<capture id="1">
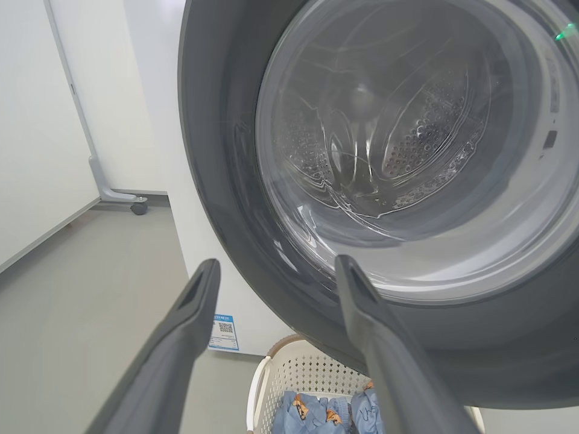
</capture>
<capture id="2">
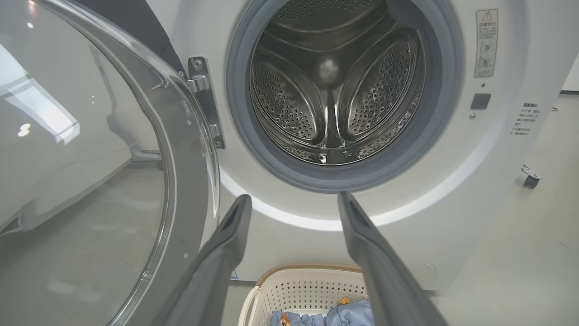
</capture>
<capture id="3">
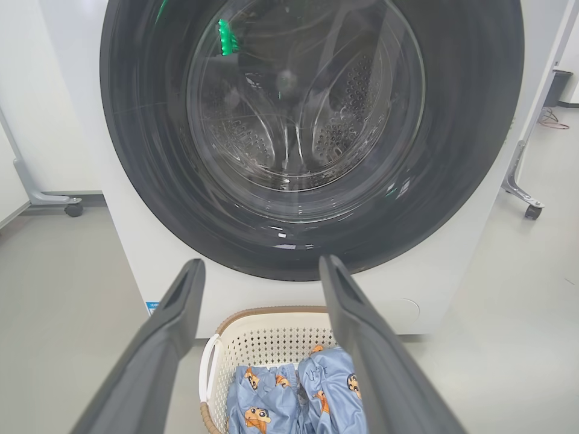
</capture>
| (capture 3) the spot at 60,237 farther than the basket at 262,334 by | 0.37 m |
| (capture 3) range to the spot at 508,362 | 0.61 m |
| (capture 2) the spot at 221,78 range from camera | 0.34 m |
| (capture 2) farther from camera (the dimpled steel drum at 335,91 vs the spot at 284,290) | the dimpled steel drum at 335,91 |
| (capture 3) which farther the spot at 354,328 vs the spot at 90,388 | the spot at 90,388 |
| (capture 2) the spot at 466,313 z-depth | 0.49 m |
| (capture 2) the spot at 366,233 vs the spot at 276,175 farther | the spot at 276,175 |
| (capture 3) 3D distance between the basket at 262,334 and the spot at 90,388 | 0.35 m |
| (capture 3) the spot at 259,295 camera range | 0.53 m |
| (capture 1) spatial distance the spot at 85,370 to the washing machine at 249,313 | 0.38 m |
